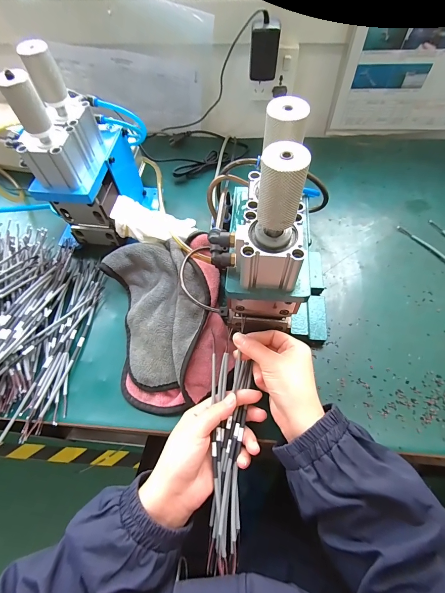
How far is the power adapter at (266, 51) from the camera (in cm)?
49.6
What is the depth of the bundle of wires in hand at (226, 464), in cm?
32.9
